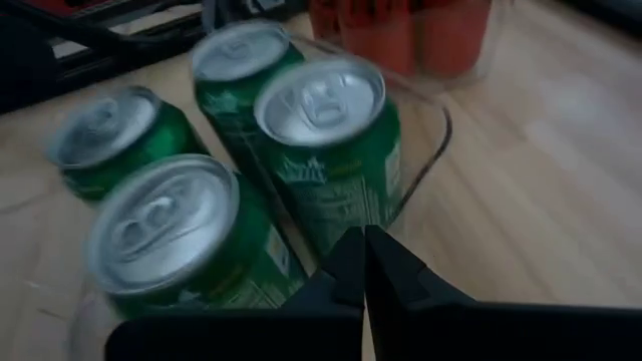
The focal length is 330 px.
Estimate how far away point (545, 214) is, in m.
0.217
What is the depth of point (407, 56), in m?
0.301
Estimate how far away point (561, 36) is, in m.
0.327
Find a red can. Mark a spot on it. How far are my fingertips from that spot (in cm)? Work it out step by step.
Where the fingertips would meet: pixel (356, 237), depth ≈ 10.9 cm
Red can: pixel (375, 20), depth ≈ 27.3 cm
Ahead = object depth − fingertip depth = 27.3 − 10.9 = 16.4 cm
Right of the fingertips ≈ 3.2 cm
Down from the fingertips ≈ -15.4 cm
Straight-line distance = √(ahead² + right² + down²) = √(16.4² + 3.2² + (-15.4)²) = 22.7 cm
